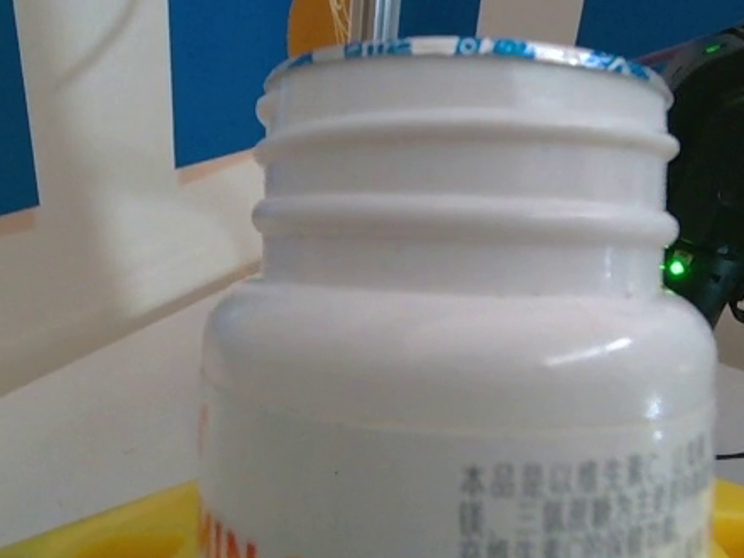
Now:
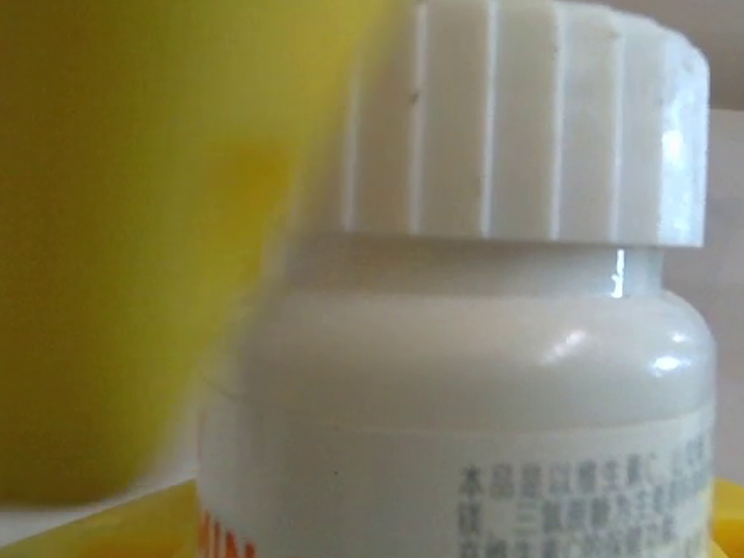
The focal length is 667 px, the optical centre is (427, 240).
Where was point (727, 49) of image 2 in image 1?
out of view
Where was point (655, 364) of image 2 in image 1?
moved
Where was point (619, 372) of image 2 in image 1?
moved
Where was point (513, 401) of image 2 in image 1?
moved
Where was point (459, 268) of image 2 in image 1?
moved
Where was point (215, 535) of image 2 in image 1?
on the gripper
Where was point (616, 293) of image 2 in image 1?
moved
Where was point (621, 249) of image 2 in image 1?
moved
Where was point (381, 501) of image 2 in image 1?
moved
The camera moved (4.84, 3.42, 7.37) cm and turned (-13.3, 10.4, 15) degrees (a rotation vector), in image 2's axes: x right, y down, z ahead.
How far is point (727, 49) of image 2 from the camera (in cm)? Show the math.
In image 1: out of view, so can't triangulate
Depth by eye ≈ 59.3 cm
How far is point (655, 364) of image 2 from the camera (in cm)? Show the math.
In image 1: it moved, so can't triangulate
Depth by eye ≈ 4.9 cm
